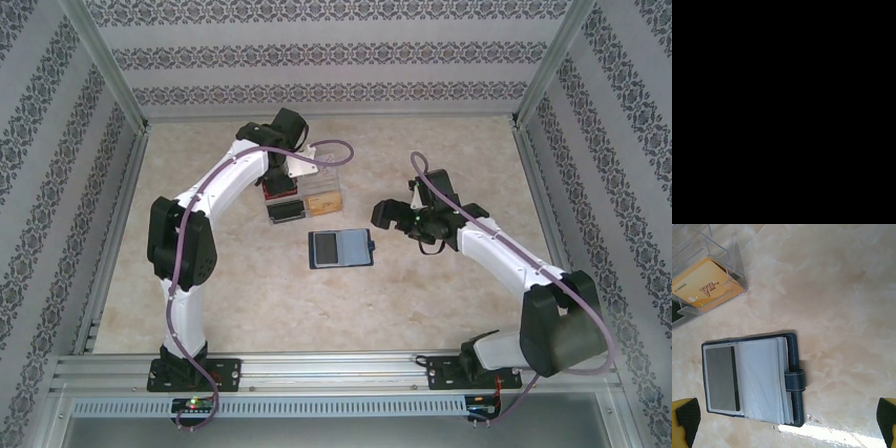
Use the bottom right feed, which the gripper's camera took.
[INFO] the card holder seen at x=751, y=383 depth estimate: 8.8 in
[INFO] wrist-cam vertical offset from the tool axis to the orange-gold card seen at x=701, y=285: up: 1.3 in
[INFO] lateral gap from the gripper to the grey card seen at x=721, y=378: left: 3.5 in
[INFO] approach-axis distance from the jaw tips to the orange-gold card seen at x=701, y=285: 6.5 in
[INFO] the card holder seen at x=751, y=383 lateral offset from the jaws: left: 1.8 in
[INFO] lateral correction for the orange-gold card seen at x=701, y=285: left
